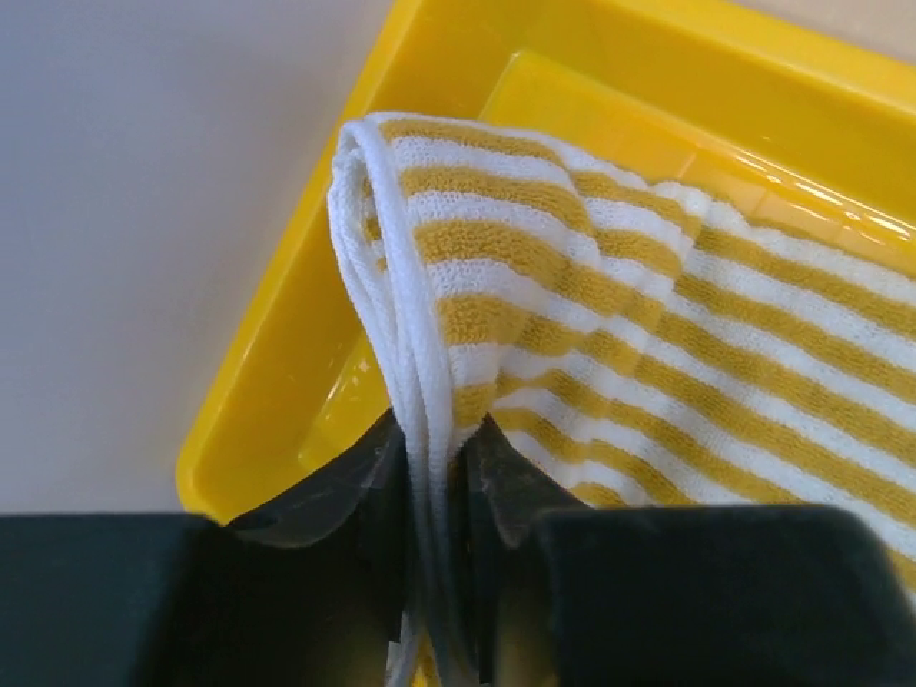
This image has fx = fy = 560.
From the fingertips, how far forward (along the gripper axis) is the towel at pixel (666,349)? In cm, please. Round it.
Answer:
4 cm.
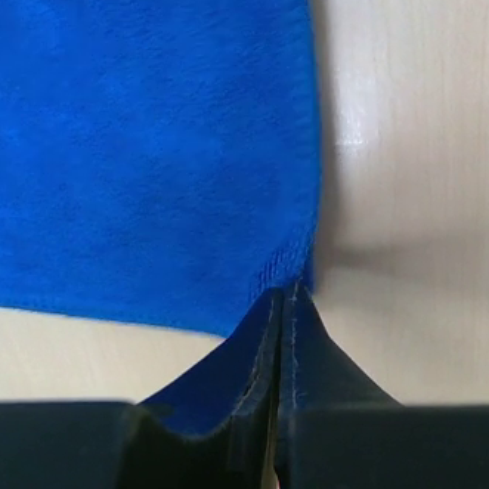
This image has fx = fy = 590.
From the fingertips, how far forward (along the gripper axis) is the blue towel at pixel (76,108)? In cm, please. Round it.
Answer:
5 cm.
